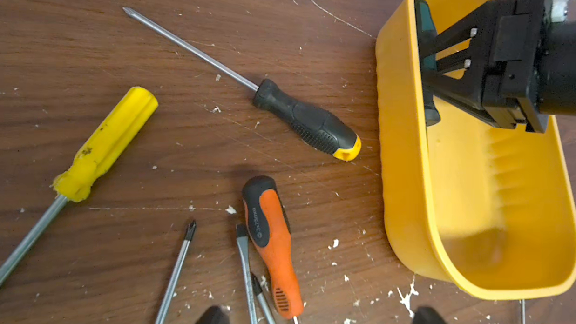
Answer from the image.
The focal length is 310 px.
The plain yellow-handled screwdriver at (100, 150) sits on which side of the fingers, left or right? left
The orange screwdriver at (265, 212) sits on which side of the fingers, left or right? left
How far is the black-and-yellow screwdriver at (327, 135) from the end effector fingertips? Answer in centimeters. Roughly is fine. 15
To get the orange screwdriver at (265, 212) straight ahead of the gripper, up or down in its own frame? down
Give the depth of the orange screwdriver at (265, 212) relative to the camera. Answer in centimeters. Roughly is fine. 19
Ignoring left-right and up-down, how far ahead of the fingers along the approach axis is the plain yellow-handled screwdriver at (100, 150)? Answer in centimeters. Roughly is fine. 9
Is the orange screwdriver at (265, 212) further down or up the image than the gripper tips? up
